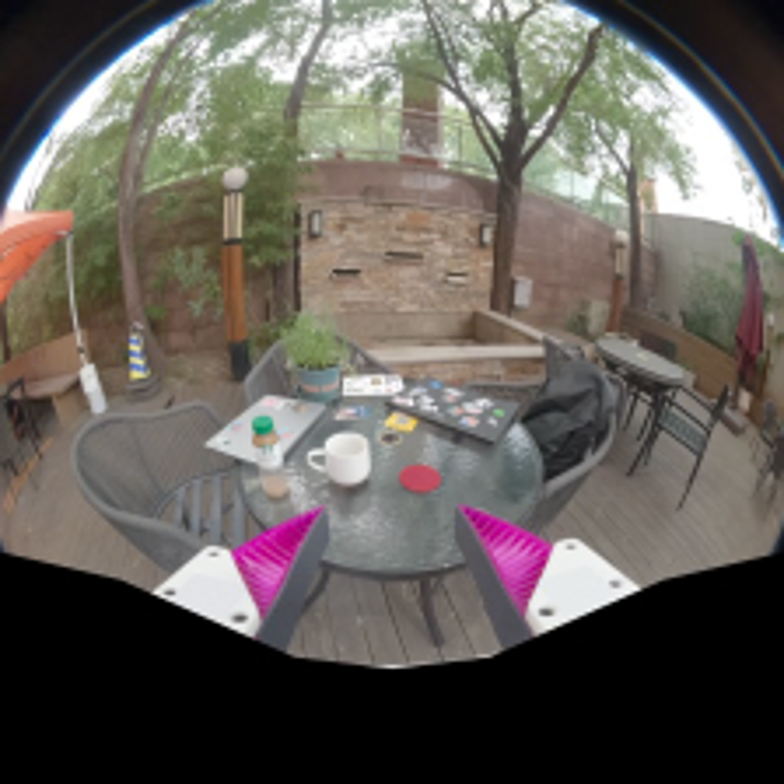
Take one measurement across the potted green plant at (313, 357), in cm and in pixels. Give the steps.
True span ≈ 17.3 cm
Endpoints: (288, 357), (344, 357)
Apparent span = 344 - 288 = 56 px
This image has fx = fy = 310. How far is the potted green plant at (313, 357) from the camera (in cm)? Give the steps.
Depth = focal length · true span / apparent span = 310 · 17.3 / 56 = 95.8 cm
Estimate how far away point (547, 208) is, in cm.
368.2
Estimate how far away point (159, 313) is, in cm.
280.8
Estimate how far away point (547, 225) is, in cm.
381.2
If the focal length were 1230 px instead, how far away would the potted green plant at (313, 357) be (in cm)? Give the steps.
Depth = focal length · true span / apparent span = 1230 · 17.3 / 56 = 380.0 cm
